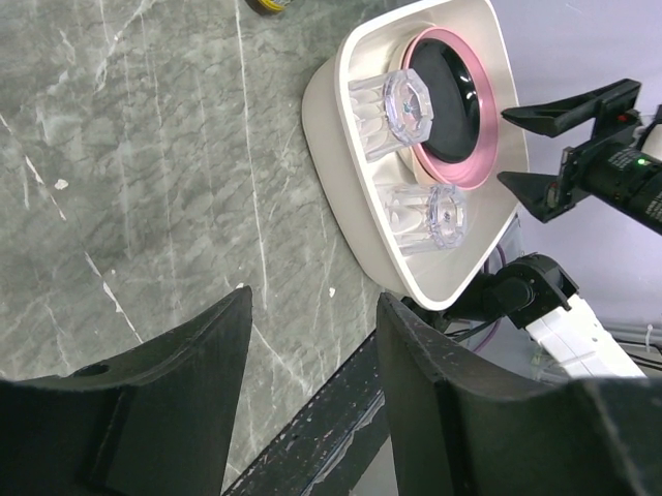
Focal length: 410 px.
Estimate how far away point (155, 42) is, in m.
0.28
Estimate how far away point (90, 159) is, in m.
0.25
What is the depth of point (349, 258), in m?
0.42
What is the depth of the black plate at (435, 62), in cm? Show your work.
Real size: about 14.8 cm
Edge pixels: (437, 40), (457, 163)
Size in the image = sqrt((457 - 437)^2 + (163 - 40)^2) = 125 px
Distance = focal length * real size / size in the image = 410 * 14.8 / 125 = 48.5 cm
